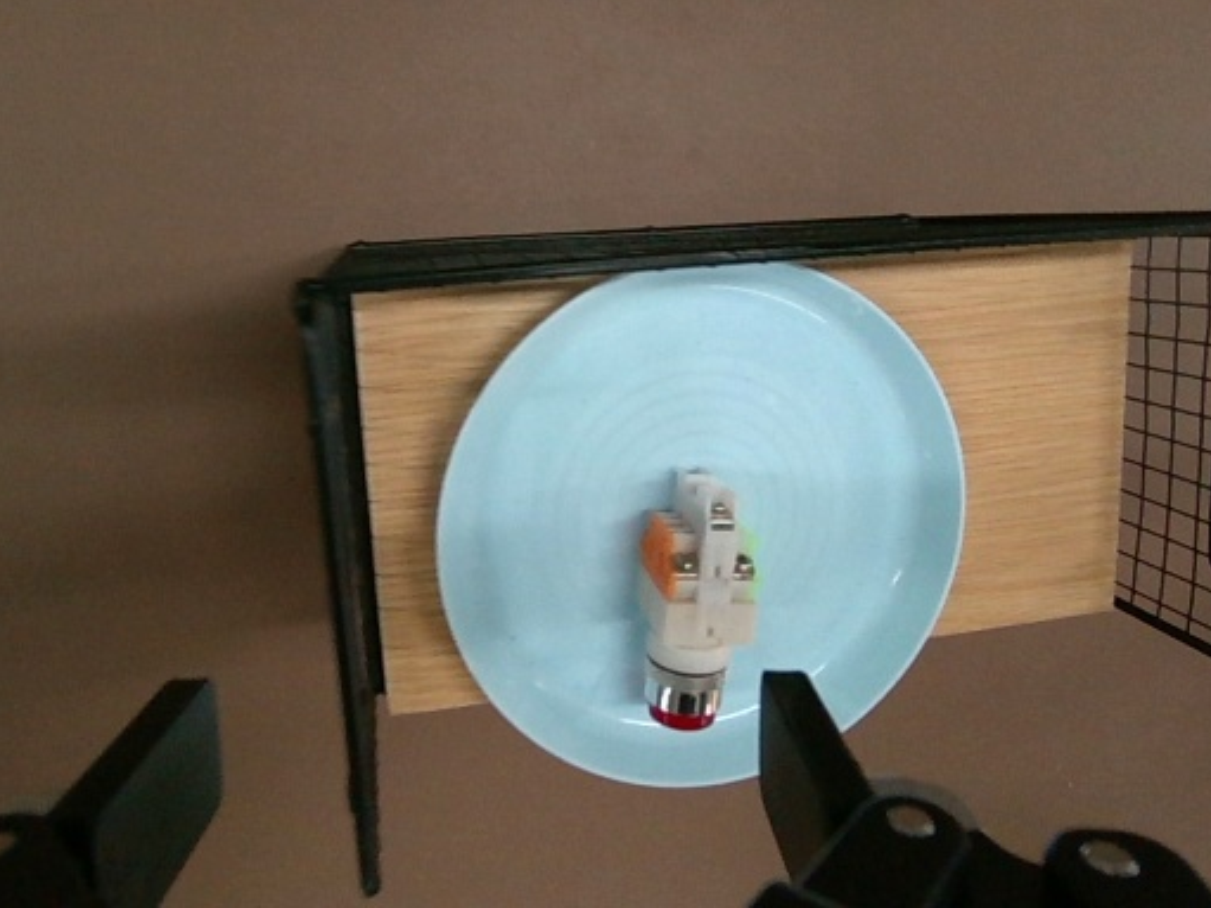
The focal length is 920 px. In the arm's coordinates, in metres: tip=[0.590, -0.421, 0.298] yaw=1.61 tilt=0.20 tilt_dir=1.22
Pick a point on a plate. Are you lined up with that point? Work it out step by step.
Plate: pixel (769, 375)
Spot straight below the gripper: (446, 484)
Gap right in the picture ≈ 0.113 m
Gap up in the picture ≈ 0.026 m
Picture right, in the arm's axes = (cos(yaw), sin(yaw)) = (cos(1.61), sin(1.61)) = (-0.039, 0.999)
Picture up, in the arm's axes = (-sin(yaw), cos(yaw)) = (-0.999, -0.039)
Move = gap right × picture right + gap up × picture up = 0.113 × (-0.039, 0.999) + 0.026 × (-0.999, -0.039) = (-0.030, 0.112) m
New position = tip + move = (0.590, -0.421) + (-0.030, 0.112) = (0.560, -0.309) m
Length of the move = √((-0.030)² + 0.112²) = 0.116 m
Lined up (within 0.02 m)? 0.116 ≥ 0.02, so no
